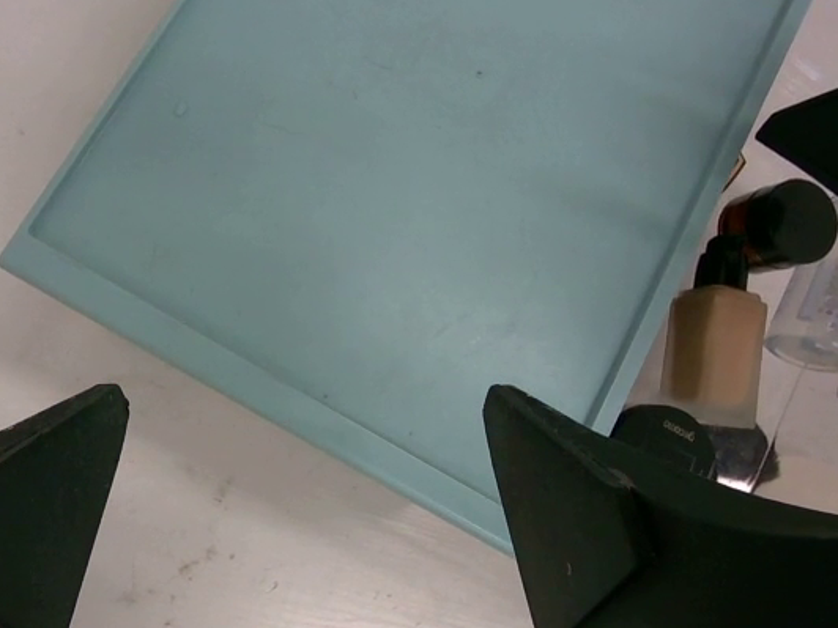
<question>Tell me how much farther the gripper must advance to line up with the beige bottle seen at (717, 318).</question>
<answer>11.5 cm or so.</answer>
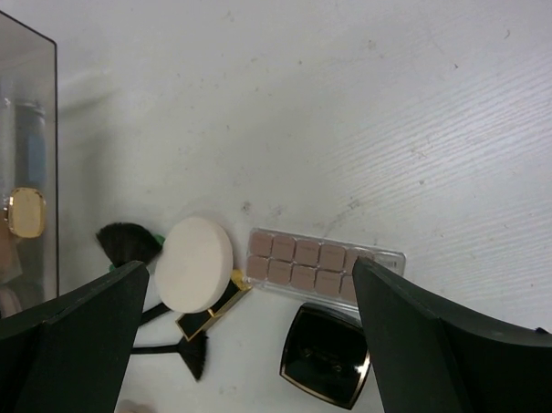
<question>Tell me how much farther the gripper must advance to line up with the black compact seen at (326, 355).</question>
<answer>1.6 cm or so.</answer>
